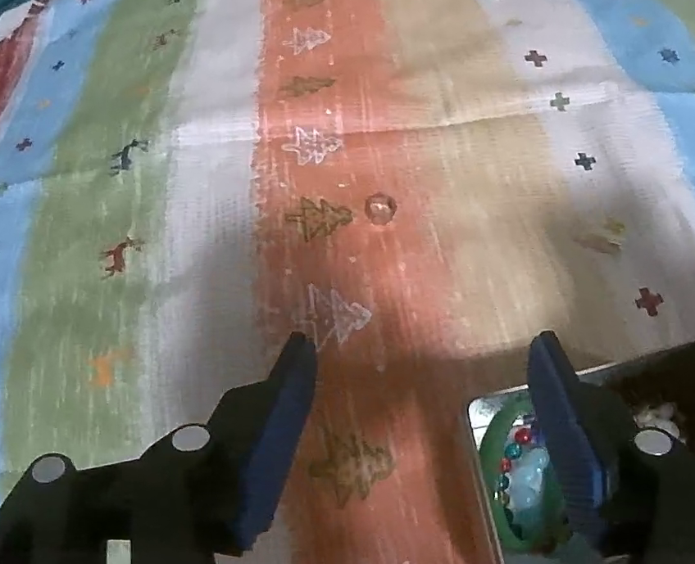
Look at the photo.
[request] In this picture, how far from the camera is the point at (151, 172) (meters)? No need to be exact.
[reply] 0.34 metres
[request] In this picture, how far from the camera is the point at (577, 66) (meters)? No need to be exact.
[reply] 0.36 metres
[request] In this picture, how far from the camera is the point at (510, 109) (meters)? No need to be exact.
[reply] 0.34 metres
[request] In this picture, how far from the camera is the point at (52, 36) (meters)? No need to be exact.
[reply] 0.45 metres
